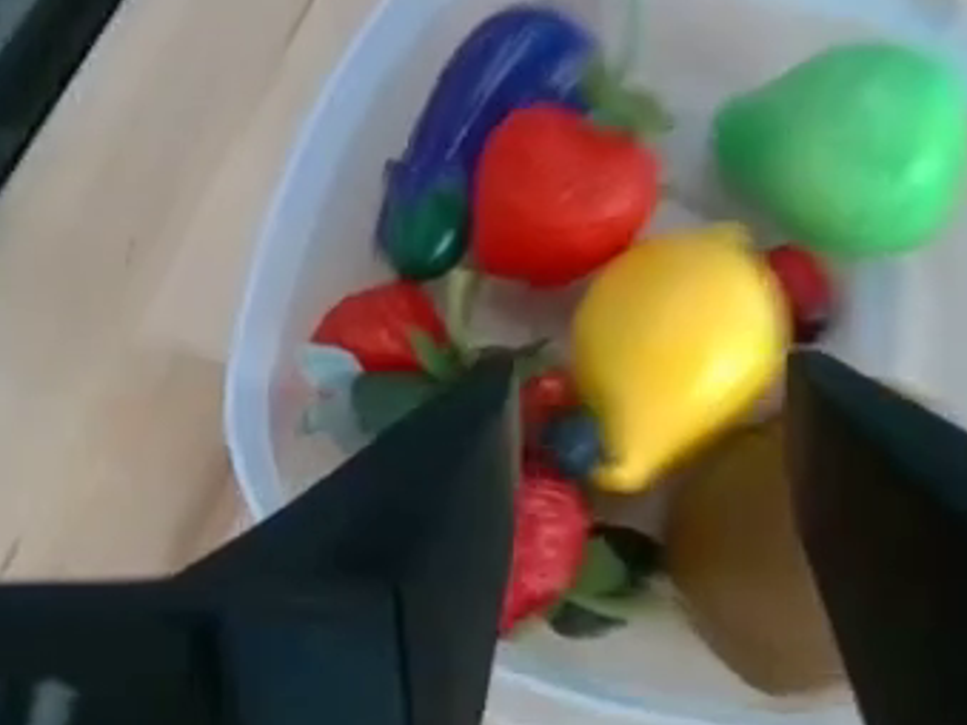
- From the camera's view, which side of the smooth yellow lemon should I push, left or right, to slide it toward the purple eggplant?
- right
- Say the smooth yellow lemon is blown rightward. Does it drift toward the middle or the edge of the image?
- the edge
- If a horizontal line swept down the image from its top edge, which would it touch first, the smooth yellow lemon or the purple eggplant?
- the purple eggplant
